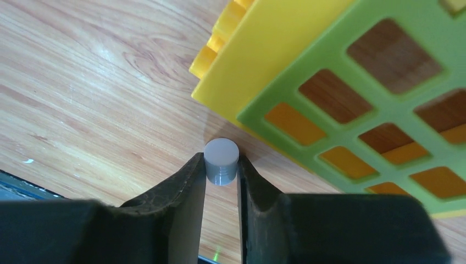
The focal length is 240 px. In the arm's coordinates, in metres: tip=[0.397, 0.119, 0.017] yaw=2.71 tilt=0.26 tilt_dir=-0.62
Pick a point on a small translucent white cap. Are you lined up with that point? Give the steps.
Small translucent white cap: at (220, 149)
Spot straight below the gripper: (221, 159)
Offset right in the picture ≈ 0.001 m
Offset up in the picture ≈ 0.013 m
Picture right, in the arm's axes = (cos(yaw), sin(yaw)) = (cos(2.71), sin(2.71)) = (-0.908, 0.418)
Picture up, in the arm's axes = (-sin(yaw), cos(yaw)) = (-0.418, -0.908)
Move = offset right × picture right + offset up × picture up = 0.001 × (-0.908, 0.418) + 0.013 × (-0.418, -0.908) = (-0.006, -0.011) m
New position = tip + move = (0.397, 0.119) + (-0.006, -0.011) = (0.391, 0.108) m
Length of the move = √((-0.006)² + (-0.011)²) = 0.013 m
Lined up (within 0.02 m)? 0.013 < 0.02, so yes
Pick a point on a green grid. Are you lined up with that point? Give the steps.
Green grid: at (436, 28)
Spot straight below the gripper: (221, 159)
Offset right in the picture ≈ 0.054 m
Offset up in the picture ≈ 0.103 m
Picture right, in the arm's axes = (cos(yaw), sin(yaw)) = (cos(2.71), sin(2.71)) = (-0.908, 0.418)
Picture up, in the arm's axes = (-sin(yaw), cos(yaw)) = (-0.418, -0.908)
Move = offset right × picture right + offset up × picture up = 0.054 × (-0.908, 0.418) + 0.103 × (-0.418, -0.908) = (-0.092, -0.071) m
New position = tip + move = (0.397, 0.119) + (-0.092, -0.071) = (0.305, 0.048) m
Length of the move = √((-0.092)² + (-0.071)²) = 0.116 m
Lined up (within 0.02 m)? 0.116 ≥ 0.02, so no
